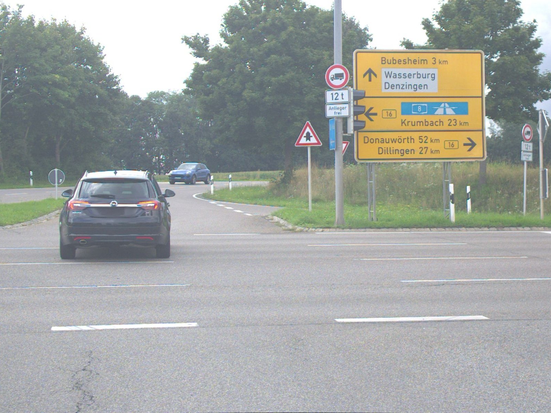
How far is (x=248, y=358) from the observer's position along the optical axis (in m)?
9.86

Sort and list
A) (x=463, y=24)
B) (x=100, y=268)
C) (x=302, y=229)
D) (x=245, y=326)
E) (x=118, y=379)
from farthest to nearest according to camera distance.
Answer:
(x=463, y=24)
(x=302, y=229)
(x=100, y=268)
(x=245, y=326)
(x=118, y=379)

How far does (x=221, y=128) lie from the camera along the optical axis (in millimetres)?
60816

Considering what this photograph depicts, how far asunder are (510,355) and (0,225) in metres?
20.2

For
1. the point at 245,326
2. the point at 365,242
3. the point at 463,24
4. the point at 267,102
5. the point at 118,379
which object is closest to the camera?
the point at 118,379

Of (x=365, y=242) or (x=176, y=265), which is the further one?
(x=365, y=242)

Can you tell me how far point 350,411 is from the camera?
7649 millimetres

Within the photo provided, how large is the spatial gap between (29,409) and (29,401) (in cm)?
26

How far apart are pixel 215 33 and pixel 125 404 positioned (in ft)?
177

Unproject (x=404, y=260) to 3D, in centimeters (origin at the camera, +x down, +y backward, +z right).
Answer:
(87, -1914, 210)

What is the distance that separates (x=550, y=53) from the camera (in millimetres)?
47357

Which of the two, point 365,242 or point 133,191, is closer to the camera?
point 133,191

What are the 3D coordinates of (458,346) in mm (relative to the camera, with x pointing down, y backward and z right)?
(1236, -10479, 1624)

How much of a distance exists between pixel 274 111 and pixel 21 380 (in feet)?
164

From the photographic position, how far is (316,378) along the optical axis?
29.2 feet

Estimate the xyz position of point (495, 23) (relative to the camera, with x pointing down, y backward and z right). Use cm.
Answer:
(-700, -4528, 848)

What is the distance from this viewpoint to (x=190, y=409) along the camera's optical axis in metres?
7.73

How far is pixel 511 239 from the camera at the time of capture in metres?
23.9

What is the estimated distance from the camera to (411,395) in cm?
824

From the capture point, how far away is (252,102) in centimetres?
5788

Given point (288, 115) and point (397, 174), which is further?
point (288, 115)

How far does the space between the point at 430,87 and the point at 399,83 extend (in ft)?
2.67

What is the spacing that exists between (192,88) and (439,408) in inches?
2102
